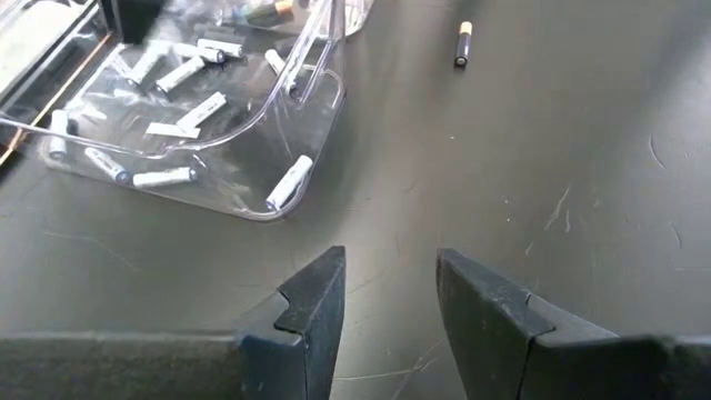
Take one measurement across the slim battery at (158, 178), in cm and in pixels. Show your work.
True size ≈ 4.8 cm
Edge pixels: (132, 182), (195, 173)
Size in the image = √((195 - 132)² + (182 - 173)²) = 64 px
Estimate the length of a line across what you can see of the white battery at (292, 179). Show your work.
True size ≈ 4.7 cm
Edge pixels: (269, 208), (309, 158)
Size in the image = √((309 - 269)² + (208 - 158)²) = 64 px
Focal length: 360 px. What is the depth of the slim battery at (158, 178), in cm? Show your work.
Depth = focal length · true size / size in the image = 360 · 4.8 / 64 = 27.0 cm
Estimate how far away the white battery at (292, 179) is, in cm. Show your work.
Depth = focal length · true size / size in the image = 360 · 4.7 / 64 = 26.4 cm
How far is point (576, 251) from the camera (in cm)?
23.0
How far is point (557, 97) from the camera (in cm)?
28.5
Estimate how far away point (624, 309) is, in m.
0.21
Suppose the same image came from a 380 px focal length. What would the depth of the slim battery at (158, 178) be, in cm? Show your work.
Depth = focal length · true size / size in the image = 380 · 4.8 / 64 = 28.5 cm
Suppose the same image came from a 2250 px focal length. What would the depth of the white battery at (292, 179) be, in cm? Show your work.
Depth = focal length · true size / size in the image = 2250 · 4.7 / 64 = 165.2 cm
